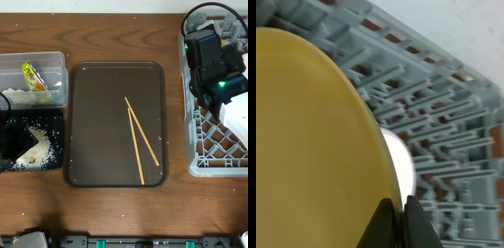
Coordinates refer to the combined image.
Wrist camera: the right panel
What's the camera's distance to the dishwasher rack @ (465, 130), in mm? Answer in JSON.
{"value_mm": 527}
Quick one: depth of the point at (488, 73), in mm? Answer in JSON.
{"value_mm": 588}
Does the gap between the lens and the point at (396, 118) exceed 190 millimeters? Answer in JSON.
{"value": true}
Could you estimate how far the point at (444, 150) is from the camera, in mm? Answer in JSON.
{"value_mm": 475}
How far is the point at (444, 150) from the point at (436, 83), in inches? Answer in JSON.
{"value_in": 4.5}
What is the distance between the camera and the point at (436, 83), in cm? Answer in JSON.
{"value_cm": 46.4}
